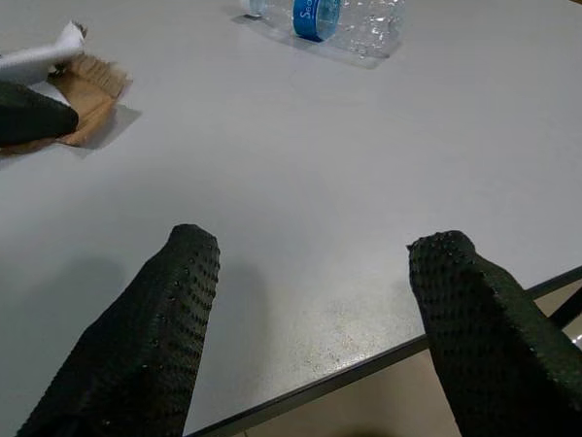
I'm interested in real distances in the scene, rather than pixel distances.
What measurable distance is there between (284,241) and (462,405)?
112 millimetres

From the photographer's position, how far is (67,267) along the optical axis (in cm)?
15.8

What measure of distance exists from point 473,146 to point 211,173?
16.5 centimetres

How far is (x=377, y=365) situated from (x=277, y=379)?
4.0 cm

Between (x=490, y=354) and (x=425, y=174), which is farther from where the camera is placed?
(x=425, y=174)

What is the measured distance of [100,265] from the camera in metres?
0.160

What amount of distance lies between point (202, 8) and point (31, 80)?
221 millimetres

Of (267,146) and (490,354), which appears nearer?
(490,354)

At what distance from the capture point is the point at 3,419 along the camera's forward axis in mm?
118

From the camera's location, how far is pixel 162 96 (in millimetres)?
260

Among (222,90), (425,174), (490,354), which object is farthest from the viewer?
(222,90)

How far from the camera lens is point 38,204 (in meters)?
0.180

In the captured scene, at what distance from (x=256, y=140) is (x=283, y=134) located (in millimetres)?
18

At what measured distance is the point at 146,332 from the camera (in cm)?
6.1

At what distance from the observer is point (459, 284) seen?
79mm

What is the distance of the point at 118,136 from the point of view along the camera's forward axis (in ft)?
0.736

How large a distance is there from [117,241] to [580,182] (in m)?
0.255

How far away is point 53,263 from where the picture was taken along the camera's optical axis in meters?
0.158

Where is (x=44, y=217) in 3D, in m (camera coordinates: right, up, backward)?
(-0.110, 0.001, -0.175)

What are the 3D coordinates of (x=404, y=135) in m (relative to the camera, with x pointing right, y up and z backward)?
(0.072, 0.053, -0.254)

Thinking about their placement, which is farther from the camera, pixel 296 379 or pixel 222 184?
pixel 222 184

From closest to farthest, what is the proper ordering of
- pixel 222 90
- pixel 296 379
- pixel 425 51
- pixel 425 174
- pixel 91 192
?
pixel 296 379, pixel 91 192, pixel 425 174, pixel 222 90, pixel 425 51

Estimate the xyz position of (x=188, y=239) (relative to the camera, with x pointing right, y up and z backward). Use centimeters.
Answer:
(-2.3, -0.5, -8.7)
